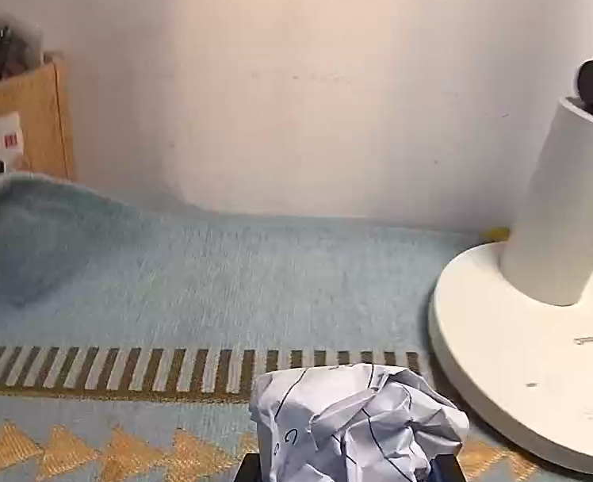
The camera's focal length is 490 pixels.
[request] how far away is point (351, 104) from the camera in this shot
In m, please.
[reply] 0.267 meters
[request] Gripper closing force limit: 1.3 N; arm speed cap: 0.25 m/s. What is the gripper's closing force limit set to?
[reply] The gripper's closing force limit is 1.3 N.
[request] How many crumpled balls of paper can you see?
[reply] There is one crumpled ball of paper.
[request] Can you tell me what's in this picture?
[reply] A crumpled piece of white paper with dark markings is at the bottom, above a light blue patterned cloth, with a round white base and upright stand on the right and a pale wall behind.
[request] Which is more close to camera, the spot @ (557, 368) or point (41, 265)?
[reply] the spot @ (557, 368)
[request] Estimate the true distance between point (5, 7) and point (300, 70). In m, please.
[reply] 0.180 meters
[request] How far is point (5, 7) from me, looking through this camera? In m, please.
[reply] 0.225 meters
